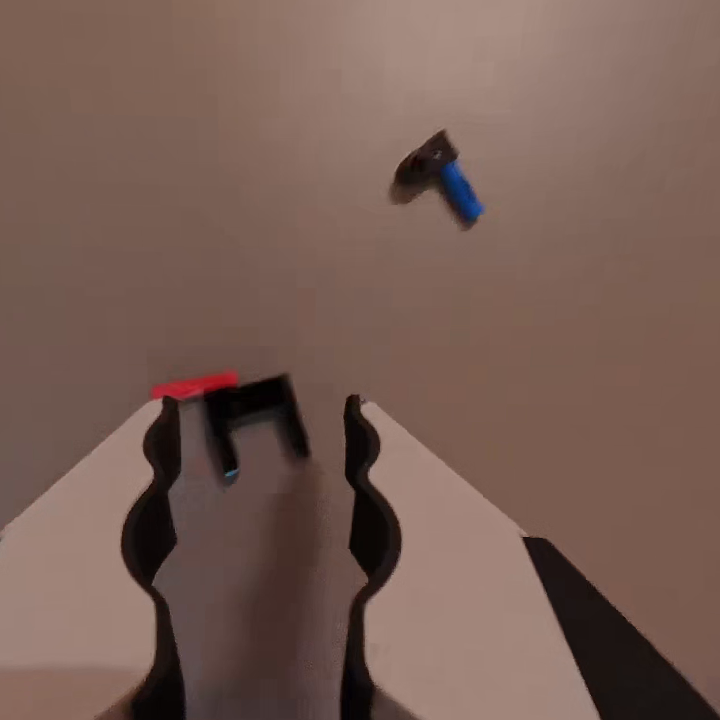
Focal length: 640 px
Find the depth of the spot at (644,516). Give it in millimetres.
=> About 196 millimetres from the camera.
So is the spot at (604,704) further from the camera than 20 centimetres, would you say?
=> no
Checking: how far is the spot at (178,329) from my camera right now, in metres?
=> Looks like 0.175 metres.
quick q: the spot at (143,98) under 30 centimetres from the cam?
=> yes
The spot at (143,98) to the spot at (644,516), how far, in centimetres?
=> About 18.3 centimetres apart.
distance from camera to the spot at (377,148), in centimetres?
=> Somewhere near 18.7 centimetres.
